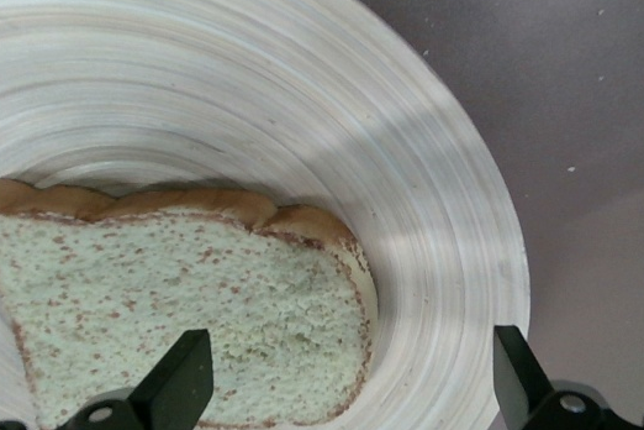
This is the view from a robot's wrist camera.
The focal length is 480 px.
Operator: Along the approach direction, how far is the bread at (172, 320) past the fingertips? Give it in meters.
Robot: 0.023 meters
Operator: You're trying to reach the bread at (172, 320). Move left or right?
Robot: left
